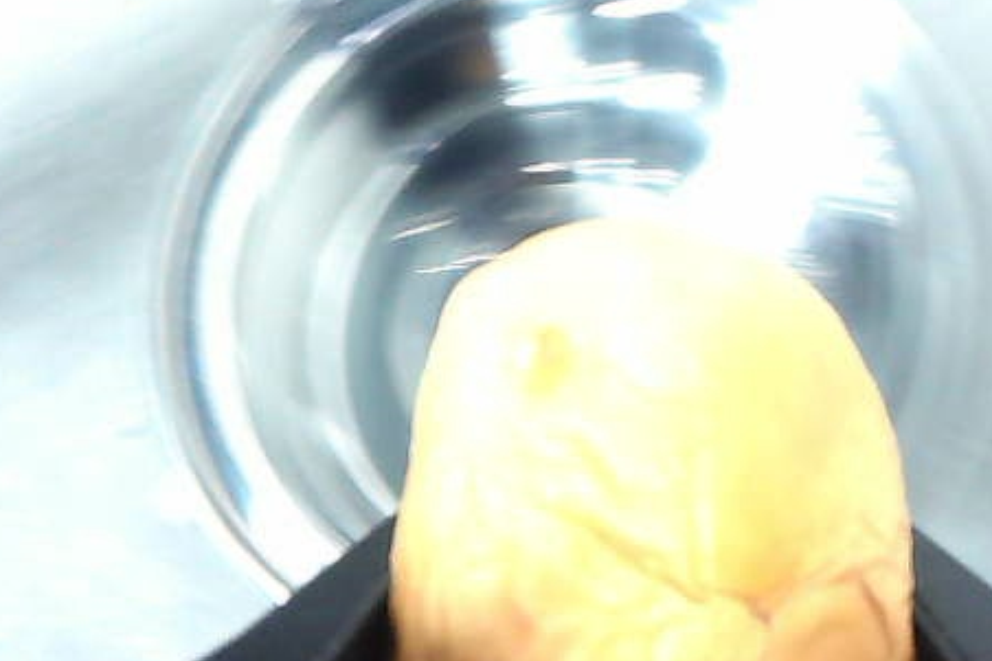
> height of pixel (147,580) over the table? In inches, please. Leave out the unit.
0.0
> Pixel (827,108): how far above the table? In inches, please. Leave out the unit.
4.9
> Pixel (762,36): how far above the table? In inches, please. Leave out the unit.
5.0
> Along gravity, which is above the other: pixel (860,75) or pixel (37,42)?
pixel (860,75)
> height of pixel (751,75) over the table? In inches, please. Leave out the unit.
4.6
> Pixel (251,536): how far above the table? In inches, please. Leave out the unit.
5.1
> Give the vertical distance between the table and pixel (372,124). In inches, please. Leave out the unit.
4.6
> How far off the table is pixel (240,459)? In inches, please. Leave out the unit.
4.8
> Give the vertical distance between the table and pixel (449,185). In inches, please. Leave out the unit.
3.2
